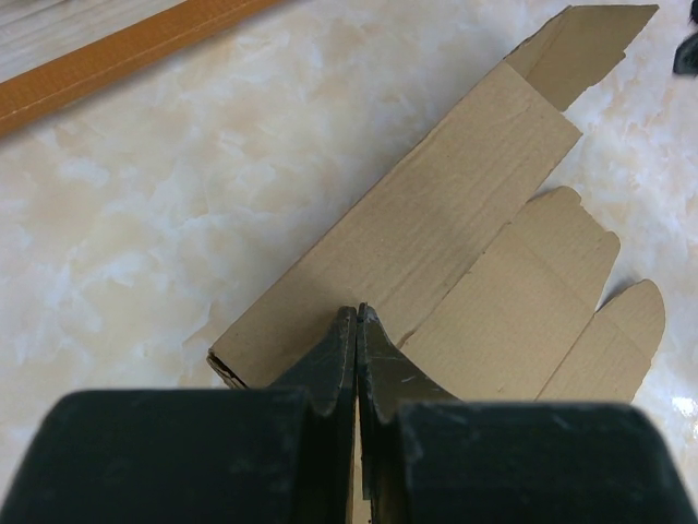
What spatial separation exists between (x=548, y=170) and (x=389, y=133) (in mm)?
120

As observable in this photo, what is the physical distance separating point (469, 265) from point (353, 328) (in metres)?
0.060

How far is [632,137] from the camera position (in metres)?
0.312

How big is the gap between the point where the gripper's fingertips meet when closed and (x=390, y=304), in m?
0.013

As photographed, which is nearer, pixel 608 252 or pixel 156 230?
pixel 156 230

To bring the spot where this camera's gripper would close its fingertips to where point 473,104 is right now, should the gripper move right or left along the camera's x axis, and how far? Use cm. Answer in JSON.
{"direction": "right", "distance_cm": 5.0}

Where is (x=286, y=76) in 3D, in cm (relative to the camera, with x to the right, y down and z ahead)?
(-4.3, -11.5, 26.4)

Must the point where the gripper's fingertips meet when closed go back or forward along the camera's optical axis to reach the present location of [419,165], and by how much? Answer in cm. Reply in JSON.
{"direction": "forward", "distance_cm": 2.2}

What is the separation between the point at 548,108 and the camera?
18.7 centimetres

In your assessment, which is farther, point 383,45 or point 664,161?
point 664,161

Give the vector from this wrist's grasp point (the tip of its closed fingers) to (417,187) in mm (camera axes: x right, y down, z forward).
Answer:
(24, -49, 18)

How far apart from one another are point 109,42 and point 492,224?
214 millimetres

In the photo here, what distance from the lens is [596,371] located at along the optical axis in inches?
10.48

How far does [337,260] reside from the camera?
0.154 m

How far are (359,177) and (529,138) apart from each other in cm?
10.8

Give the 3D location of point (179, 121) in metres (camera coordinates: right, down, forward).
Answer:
(-0.101, -0.081, 0.245)

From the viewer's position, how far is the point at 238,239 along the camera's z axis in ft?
0.785

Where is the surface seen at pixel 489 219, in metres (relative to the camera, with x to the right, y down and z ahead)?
(0.052, -0.017, 0.166)

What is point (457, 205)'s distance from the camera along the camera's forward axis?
0.167 m

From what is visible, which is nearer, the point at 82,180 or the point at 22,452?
the point at 22,452

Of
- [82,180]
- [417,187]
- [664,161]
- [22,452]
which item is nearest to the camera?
[417,187]

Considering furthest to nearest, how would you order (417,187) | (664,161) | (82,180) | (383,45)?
(664,161)
(383,45)
(82,180)
(417,187)

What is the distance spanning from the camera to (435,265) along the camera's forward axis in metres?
0.156

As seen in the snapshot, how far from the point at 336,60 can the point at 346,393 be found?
0.250m

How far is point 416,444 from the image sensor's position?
0.104 feet

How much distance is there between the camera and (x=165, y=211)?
234mm

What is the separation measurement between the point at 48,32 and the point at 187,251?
147 mm
